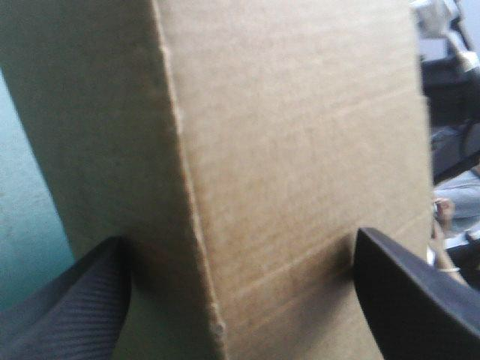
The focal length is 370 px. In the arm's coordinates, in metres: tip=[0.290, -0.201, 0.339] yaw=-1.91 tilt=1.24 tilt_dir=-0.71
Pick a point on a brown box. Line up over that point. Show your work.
Brown box: pixel (230, 135)
Where the gripper would land: (241, 258)
Gap right in the picture ≈ -0.034 m
Gap up in the picture ≈ 0.010 m
Picture right, in the arm's axes = (cos(yaw), sin(yaw)) = (cos(-1.91), sin(-1.91)) = (-0.333, -0.943)
Picture up, in the arm's axes = (-sin(yaw), cos(yaw)) = (0.943, -0.333)
Move = gap right × picture right + gap up × picture up = -0.034 × (-0.333, -0.943) + 0.010 × (0.943, -0.333) = (0.021, 0.029) m
Target = tip + move = (0.290, -0.201) + (0.021, 0.029) = (0.311, -0.172) m
Distance to move = √(0.021² + 0.029²) = 0.036 m
Lined up before moving (within 0.02 m)? 0.036 ≥ 0.02, so no
